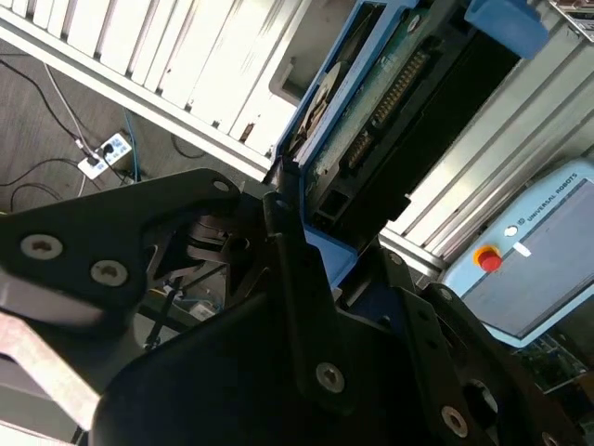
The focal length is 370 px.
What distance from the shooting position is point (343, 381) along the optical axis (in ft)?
0.22

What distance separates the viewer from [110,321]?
0.211 feet

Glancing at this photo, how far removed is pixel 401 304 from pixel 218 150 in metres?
0.44

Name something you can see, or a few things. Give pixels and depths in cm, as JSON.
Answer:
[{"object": "disk", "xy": [380, 111], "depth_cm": 11.4}]

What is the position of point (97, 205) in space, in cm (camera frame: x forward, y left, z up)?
(8.1, 4.4, 0.3)

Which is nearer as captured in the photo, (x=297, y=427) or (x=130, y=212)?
(x=297, y=427)

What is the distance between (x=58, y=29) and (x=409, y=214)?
512 mm

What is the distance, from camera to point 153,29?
42.8 cm

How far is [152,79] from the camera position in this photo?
1.497 feet

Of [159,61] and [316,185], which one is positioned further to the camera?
[159,61]

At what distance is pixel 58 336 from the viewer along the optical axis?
6.3 centimetres

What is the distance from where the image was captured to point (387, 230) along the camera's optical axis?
56.1 centimetres

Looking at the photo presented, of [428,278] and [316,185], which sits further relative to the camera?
[428,278]

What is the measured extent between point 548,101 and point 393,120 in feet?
1.53

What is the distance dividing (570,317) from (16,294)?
7.330 feet

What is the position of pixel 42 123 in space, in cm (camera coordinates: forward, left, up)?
(135.0, 93.8, 36.4)

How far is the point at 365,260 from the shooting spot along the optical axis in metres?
0.13

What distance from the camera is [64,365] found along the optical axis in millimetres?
60
